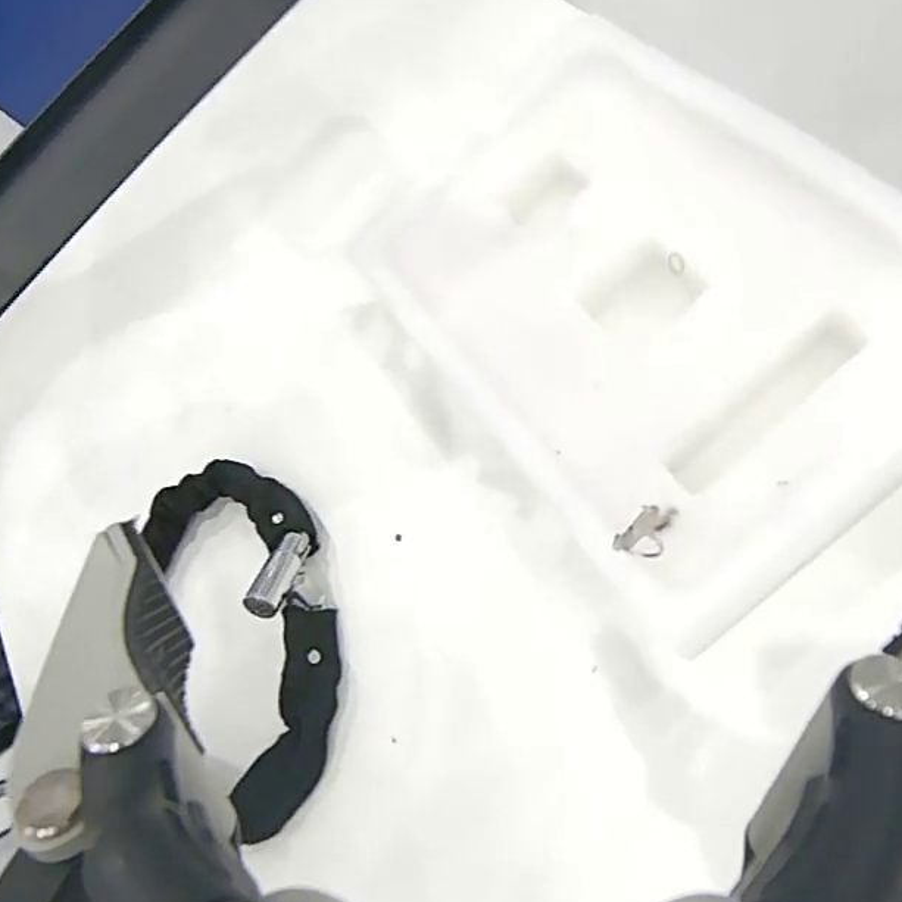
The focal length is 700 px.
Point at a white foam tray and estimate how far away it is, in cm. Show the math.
Pixel: (682, 308)
Edge pixels: (508, 451), (847, 161)
Size in the image = √((847 − 508)² + (451 − 161)²) = 446 px
Actual size ≈ 20.5 cm
Distance = focal length × actual size ÷ size in the image = 700 × 20.5 ÷ 446 = 32.2 cm
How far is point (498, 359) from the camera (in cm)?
36.4
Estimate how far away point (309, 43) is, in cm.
57.1
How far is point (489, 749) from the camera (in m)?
0.335
